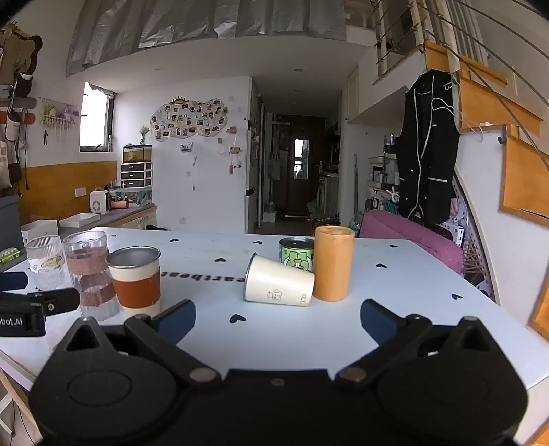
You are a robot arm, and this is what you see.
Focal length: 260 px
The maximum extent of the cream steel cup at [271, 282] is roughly 10.3 cm.
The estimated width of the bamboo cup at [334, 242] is 6.5 cm.
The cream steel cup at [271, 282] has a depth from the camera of 37.9 cm.
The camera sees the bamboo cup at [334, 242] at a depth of 40.0 cm.
